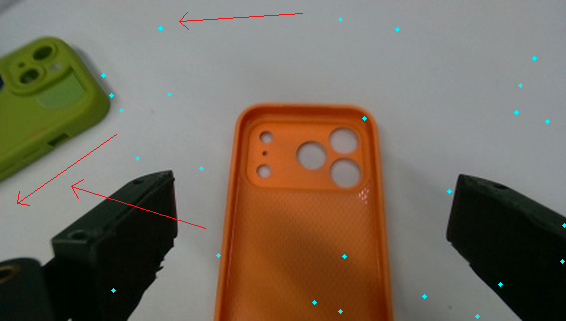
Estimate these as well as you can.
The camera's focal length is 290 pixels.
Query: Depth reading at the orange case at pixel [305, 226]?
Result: 14.4 cm
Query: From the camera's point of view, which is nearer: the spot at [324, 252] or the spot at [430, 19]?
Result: The spot at [324, 252]
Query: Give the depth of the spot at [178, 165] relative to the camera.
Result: 16.2 cm
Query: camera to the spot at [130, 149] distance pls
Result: 16.8 cm
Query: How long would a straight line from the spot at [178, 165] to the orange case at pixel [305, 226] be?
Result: 7.8 cm
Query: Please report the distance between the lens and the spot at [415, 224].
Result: 14.4 cm
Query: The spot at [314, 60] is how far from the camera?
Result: 18.8 cm
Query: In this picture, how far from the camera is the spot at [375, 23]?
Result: 19.9 cm
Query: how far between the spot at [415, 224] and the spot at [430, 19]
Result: 14.5 cm
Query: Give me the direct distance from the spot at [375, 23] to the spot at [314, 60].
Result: 5.4 cm
